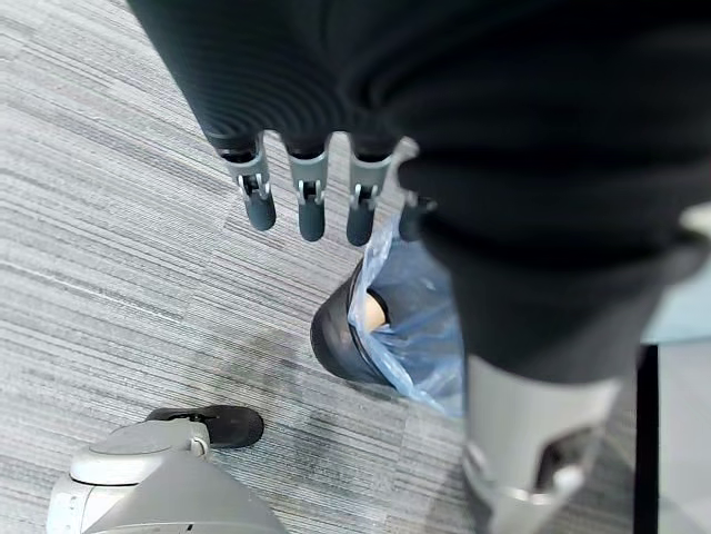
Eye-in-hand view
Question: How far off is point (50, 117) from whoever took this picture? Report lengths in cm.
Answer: 56.3 centimetres

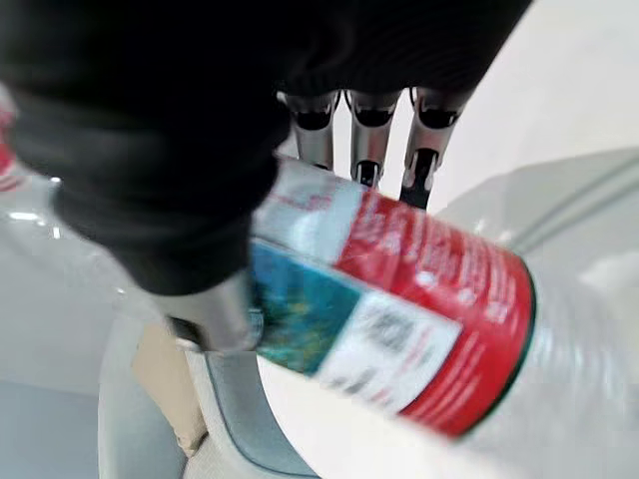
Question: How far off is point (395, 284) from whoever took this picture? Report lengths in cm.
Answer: 8.6 centimetres

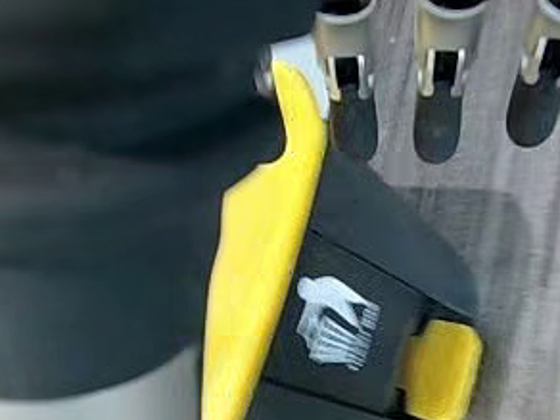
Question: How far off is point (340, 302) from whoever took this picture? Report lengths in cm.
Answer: 53.2 centimetres

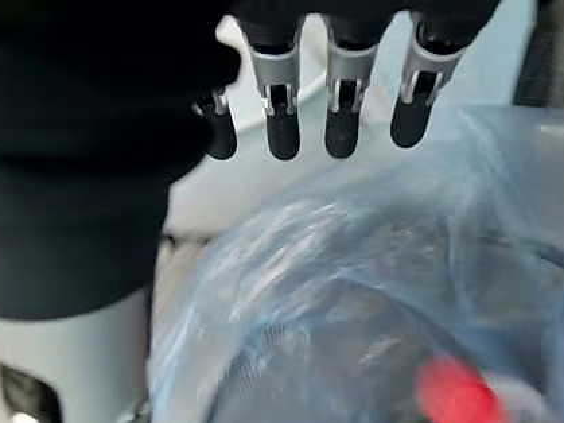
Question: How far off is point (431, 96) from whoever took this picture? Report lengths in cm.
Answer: 14.0 centimetres

